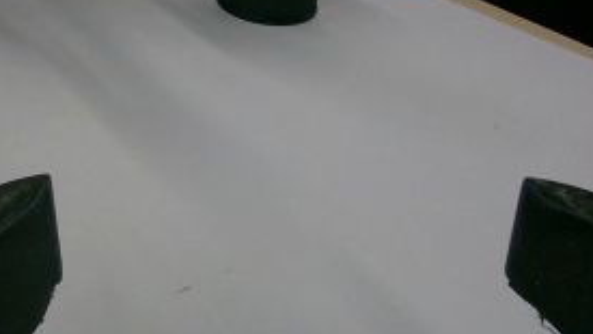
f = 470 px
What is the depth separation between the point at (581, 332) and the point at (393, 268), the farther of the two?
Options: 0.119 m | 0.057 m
0.119 m
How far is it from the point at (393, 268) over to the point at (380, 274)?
0.007 m
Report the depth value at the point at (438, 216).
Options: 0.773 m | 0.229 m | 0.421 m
0.229 m
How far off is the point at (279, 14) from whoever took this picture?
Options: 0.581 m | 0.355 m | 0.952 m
0.355 m
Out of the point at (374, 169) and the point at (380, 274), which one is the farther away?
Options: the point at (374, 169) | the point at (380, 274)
the point at (374, 169)
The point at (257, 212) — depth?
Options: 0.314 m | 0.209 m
0.209 m
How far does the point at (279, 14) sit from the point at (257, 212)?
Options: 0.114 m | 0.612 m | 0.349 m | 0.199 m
0.199 m
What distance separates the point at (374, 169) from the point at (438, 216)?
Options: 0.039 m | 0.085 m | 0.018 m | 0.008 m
0.039 m
